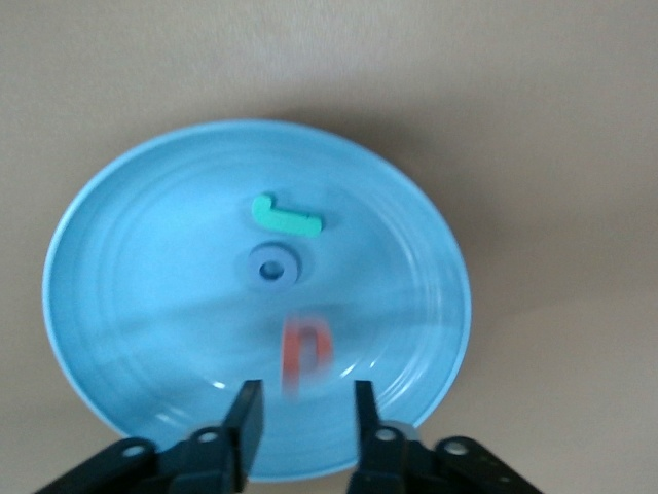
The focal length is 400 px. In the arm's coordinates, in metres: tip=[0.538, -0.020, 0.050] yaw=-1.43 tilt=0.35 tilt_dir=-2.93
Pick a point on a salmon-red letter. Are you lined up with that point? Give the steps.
Salmon-red letter: at (305, 355)
Where the gripper would land: (309, 329)
Error right in the image ~ -0.003 m
Error up in the image ~ -0.017 m
Image right, in the arm's axes = (cos(yaw), sin(yaw)) = (cos(-1.43), sin(-1.43)) = (0.140, -0.990)
Image up, in the arm's axes = (-sin(yaw), cos(yaw)) = (0.990, 0.140)
Move = error right * image right + error up * image up = -0.003 * (0.140, -0.990) + (-0.017) * (0.990, 0.140) = (-0.017, 0.001) m
New position = tip + move = (0.538, -0.020) + (-0.017, 0.001) = (0.521, -0.019) m
Distance to move = sqrt((-0.017)**2 + 0.001**2) = 0.017 m
Lined up (within 0.02 m)? 0.017 < 0.02, so yes
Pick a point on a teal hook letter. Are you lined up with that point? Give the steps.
Teal hook letter: at (286, 218)
Where the gripper would land: (309, 329)
Error right in the image ~ -0.008 m
Error up in the image ~ 0.063 m
Image right, in the arm's axes = (cos(yaw), sin(yaw)) = (cos(-1.43), sin(-1.43)) = (0.140, -0.990)
Image up, in the arm's axes = (-sin(yaw), cos(yaw)) = (0.990, 0.140)
Move = error right * image right + error up * image up = -0.008 * (0.140, -0.990) + 0.063 * (0.990, 0.140) = (0.061, 0.017) m
New position = tip + move = (0.538, -0.020) + (0.061, 0.017) = (0.599, -0.003) m
Distance to move = sqrt(0.061**2 + 0.017**2) = 0.063 m
Lined up (within 0.02 m)? 0.063 >= 0.02, so no
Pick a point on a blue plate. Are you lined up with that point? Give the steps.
Blue plate: at (134, 288)
Where the gripper would land: (309, 329)
Error right in the image ~ -0.086 m
Error up in the image ~ 0.028 m
Image right, in the arm's axes = (cos(yaw), sin(yaw)) = (cos(-1.43), sin(-1.43)) = (0.140, -0.990)
Image up, in the arm's axes = (-sin(yaw), cos(yaw)) = (0.990, 0.140)
Move = error right * image right + error up * image up = -0.086 * (0.140, -0.990) + 0.028 * (0.990, 0.140) = (0.016, 0.089) m
New position = tip + move = (0.538, -0.020) + (0.016, 0.089) = (0.554, 0.069) m
Distance to move = sqrt(0.016**2 + 0.089**2) = 0.090 m
Lined up (within 0.02 m)? 0.090 >= 0.02, so no
